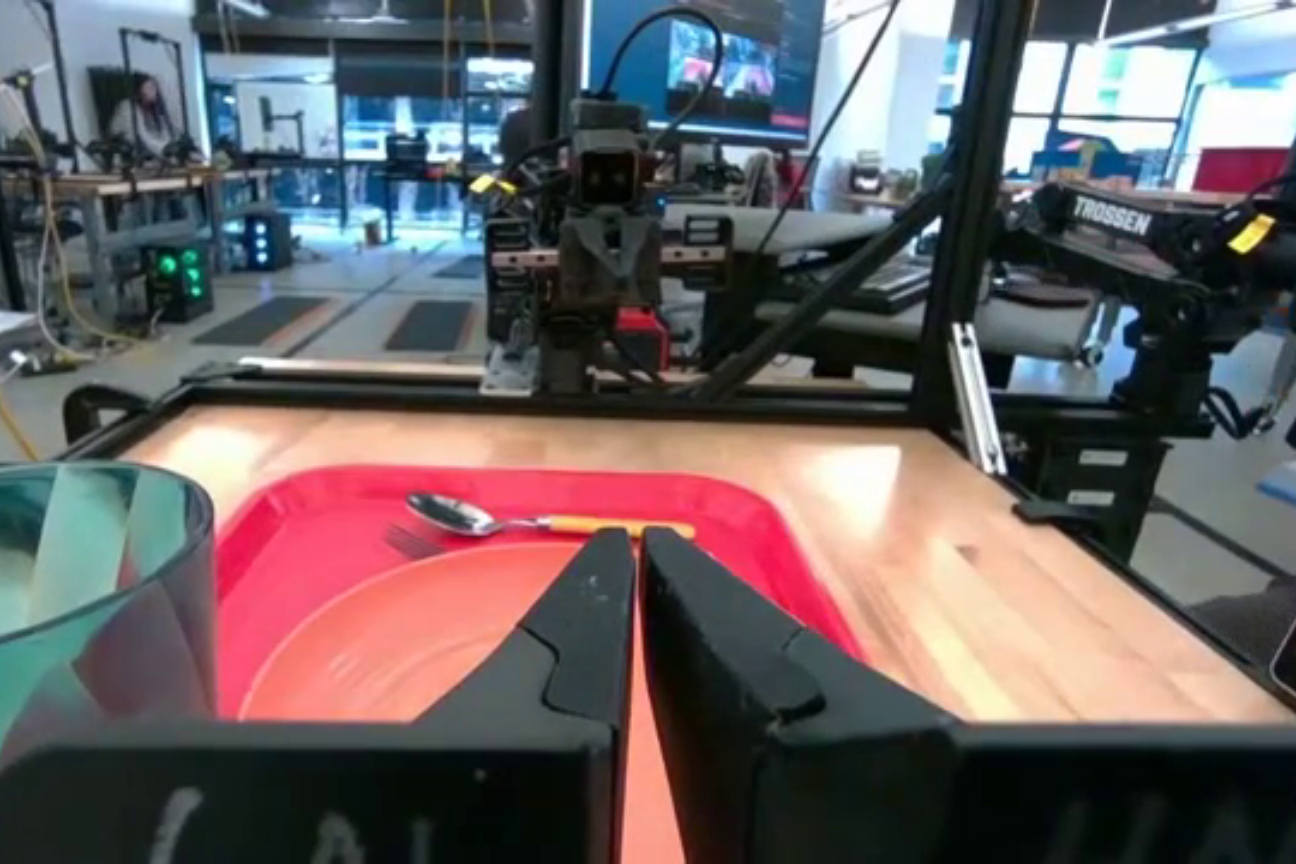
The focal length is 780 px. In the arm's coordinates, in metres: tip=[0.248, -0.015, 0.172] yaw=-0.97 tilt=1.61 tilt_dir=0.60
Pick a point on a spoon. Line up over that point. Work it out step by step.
Spoon: at (481, 522)
Going straight down, the gripper lands: below the picture
Offset right in the picture ≈ -0.064 m
Offset up in the picture ≈ 0.390 m
Picture right, in the arm's axes = (cos(yaw), sin(yaw)) = (cos(-0.97), sin(-0.97)) = (0.565, -0.825)
Picture up, in the arm's axes = (-sin(yaw), cos(yaw)) = (0.825, 0.565)
Move = offset right × picture right + offset up × picture up = -0.064 × (0.565, -0.825) + 0.390 × (0.825, 0.565) = (0.286, 0.273) m
Target = tip + move = (0.248, -0.015) + (0.286, 0.273) = (0.534, 0.258) m
Distance to move = √(0.286² + 0.273²) = 0.395 m
Lined up already (within 0.02 m)? 0.395 ≥ 0.02, so no
